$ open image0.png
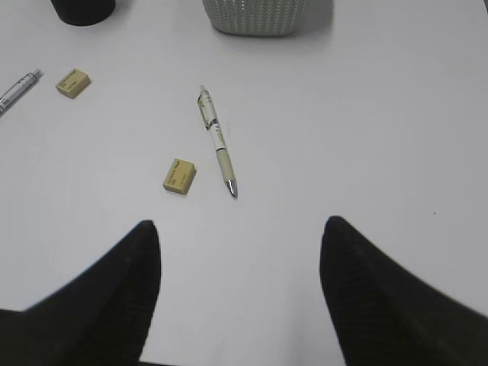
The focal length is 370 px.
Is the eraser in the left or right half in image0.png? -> left
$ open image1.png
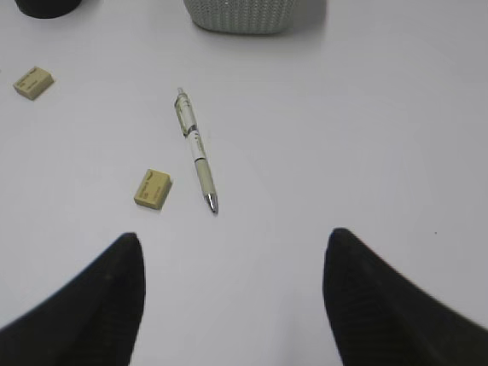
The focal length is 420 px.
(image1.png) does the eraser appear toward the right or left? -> left
